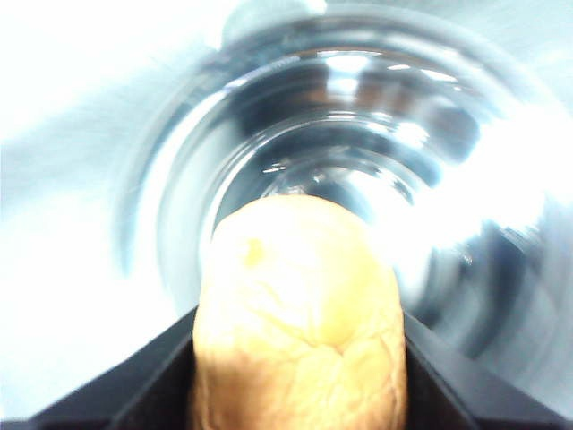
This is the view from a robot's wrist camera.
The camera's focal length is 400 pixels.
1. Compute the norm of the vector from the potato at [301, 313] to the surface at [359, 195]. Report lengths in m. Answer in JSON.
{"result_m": 0.239}
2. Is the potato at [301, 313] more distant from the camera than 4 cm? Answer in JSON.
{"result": true}
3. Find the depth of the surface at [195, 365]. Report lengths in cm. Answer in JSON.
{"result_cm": 9.3}
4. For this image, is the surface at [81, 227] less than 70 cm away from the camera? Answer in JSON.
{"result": true}
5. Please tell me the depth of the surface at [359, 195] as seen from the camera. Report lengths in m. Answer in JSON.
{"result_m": 0.314}
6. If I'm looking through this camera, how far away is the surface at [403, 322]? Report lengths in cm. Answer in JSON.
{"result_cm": 10.4}
